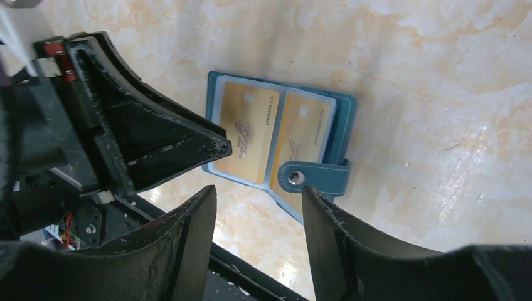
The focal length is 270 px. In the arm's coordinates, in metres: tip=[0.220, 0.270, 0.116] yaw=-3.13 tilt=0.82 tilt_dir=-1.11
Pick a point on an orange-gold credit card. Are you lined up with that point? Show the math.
Orange-gold credit card: at (250, 103)
Where the gripper would land if lowered vertically: (281, 176)
Gap right in the picture ≈ -0.051 m
Gap up in the picture ≈ 0.050 m
Picture right, in the arm's axes = (cos(yaw), sin(yaw)) = (cos(-3.13), sin(-3.13)) = (-1.000, -0.012)
Picture up, in the arm's axes = (-sin(yaw), cos(yaw)) = (0.012, -1.000)
Move = gap right × picture right + gap up × picture up = -0.051 × (-1.000, -0.012) + 0.050 × (0.012, -1.000) = (0.052, -0.049) m
Goal = tip + move = (0.220, 0.270) + (0.052, -0.049) = (0.272, 0.221) m
Length of the move = √(0.052² + (-0.049)²) = 0.071 m
Lined up (within 0.02 m)? 0.071 ≥ 0.02, so no
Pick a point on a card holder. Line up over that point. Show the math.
Card holder: at (325, 175)
Where the gripper would land if lowered vertically: (281, 176)
Gap right in the picture ≈ 0.026 m
Gap up in the picture ≈ 0.000 m
Picture right, in the arm's axes = (cos(yaw), sin(yaw)) = (cos(-3.13), sin(-3.13)) = (-1.000, -0.012)
Picture up, in the arm's axes = (-sin(yaw), cos(yaw)) = (0.012, -1.000)
Move = gap right × picture right + gap up × picture up = 0.026 × (-1.000, -0.012) + 0.000 × (0.012, -1.000) = (-0.026, 0.000) m
Goal = tip + move = (0.220, 0.270) + (-0.026, 0.000) = (0.194, 0.270) m
Length of the move = √((-0.026)² + 0.000²) = 0.026 m
Already lined up (within 0.02 m)? 0.026 ≥ 0.02, so no
